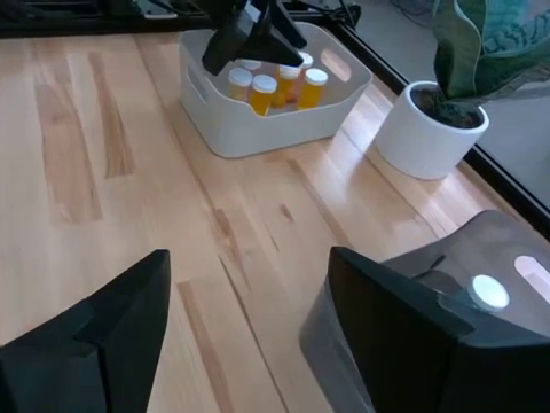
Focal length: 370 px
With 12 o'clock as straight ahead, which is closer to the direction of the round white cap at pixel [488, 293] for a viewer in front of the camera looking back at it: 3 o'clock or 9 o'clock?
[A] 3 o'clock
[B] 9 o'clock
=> B
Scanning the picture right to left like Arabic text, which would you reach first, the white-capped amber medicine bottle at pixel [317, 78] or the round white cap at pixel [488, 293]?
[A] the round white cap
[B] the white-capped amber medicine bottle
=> A
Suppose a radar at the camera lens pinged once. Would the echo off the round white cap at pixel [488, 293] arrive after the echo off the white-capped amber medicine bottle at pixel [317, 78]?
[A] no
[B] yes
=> A
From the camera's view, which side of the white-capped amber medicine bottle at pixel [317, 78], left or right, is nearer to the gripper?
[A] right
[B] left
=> B
